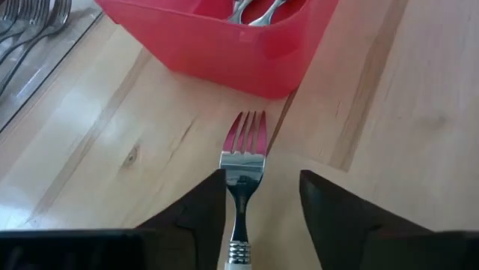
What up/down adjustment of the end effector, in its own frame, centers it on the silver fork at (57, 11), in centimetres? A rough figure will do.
It's 9 centimetres up.
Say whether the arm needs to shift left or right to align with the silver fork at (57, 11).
Easy: left.
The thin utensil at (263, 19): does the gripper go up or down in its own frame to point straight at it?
Shift up.
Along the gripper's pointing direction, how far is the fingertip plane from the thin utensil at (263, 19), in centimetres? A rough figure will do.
Around 9 centimetres to go.
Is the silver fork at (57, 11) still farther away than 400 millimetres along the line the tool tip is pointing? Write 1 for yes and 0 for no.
0
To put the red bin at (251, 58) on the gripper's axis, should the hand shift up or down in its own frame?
Go up.
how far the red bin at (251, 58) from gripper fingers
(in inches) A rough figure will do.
Distance is 2 inches.
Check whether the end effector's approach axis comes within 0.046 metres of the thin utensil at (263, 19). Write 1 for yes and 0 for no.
0
